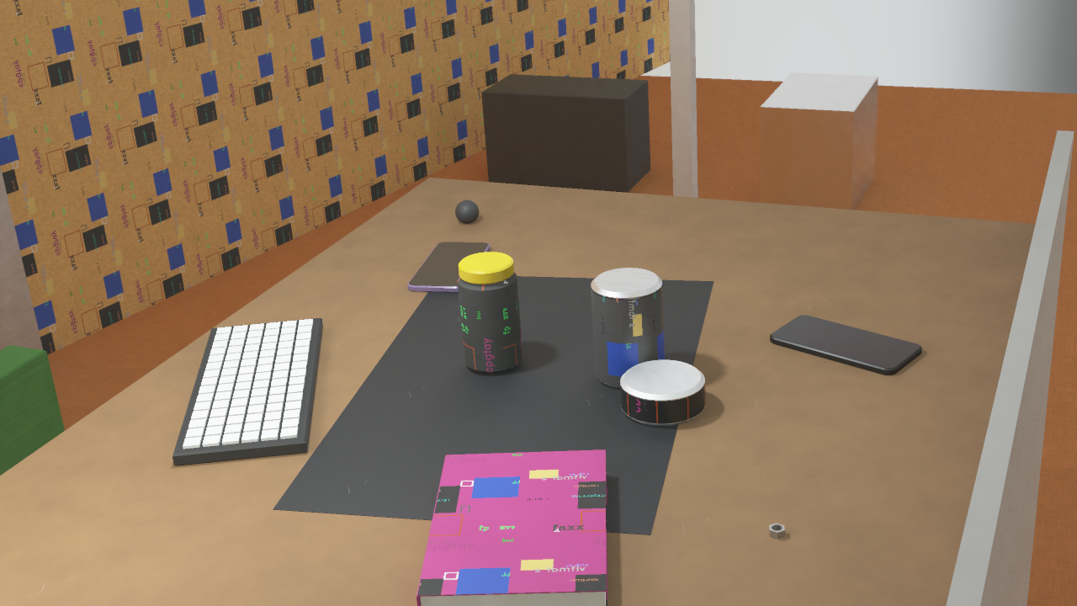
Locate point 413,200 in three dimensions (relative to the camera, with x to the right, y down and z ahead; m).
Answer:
(-0.185, -0.152, 2.009)

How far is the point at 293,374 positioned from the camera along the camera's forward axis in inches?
57.35

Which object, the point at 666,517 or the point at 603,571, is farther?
the point at 666,517

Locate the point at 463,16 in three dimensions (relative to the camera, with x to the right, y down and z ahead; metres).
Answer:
(-0.279, -1.062, 5.021)

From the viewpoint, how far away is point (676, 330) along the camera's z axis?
153.8cm

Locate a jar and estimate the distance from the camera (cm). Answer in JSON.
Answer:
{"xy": [490, 312], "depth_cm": 143.0}

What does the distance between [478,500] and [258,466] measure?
0.255 m

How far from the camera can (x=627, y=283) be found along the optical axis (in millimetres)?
1391

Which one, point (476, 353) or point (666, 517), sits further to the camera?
point (476, 353)

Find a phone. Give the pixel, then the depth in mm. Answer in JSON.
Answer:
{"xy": [444, 267], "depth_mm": 1736}

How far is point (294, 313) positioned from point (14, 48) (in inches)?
88.20

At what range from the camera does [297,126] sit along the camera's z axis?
441.0 centimetres

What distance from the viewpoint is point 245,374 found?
4.804ft

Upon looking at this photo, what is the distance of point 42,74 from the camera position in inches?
141.32

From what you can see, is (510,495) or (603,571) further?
(510,495)

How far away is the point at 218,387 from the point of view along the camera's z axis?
4.725 ft

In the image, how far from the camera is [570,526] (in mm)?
1137

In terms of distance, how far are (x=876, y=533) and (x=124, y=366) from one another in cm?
288.1
